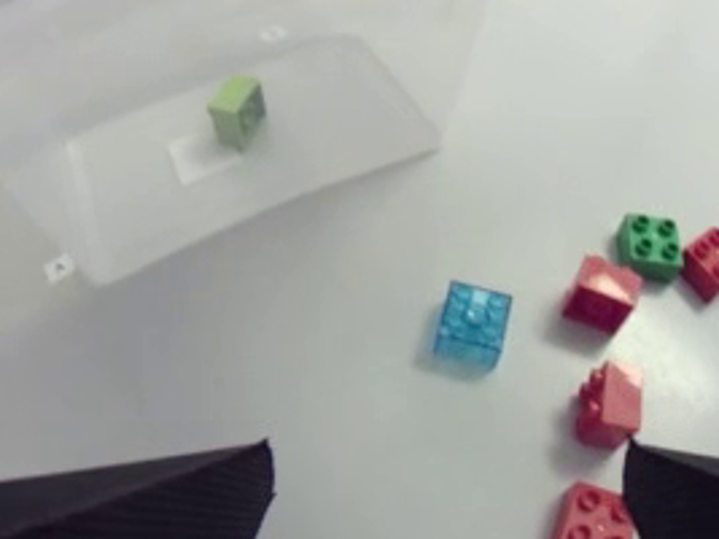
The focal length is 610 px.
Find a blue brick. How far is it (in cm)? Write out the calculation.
Location: (475, 313)
Opposite edges: (464, 359), (481, 289)
Span in pixels = √((481 − 464)² + (359 − 289)²) = 72 px
Physical span ≈ 3.5 cm
Depth = focal length × physical span ÷ span in pixels = 610 × 3.5 ÷ 72 = 29.7 cm
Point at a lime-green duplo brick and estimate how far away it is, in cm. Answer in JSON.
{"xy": [235, 106], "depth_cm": 24.7}
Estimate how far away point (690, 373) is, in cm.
30.6
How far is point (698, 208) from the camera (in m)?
0.37
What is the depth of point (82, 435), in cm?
25.7
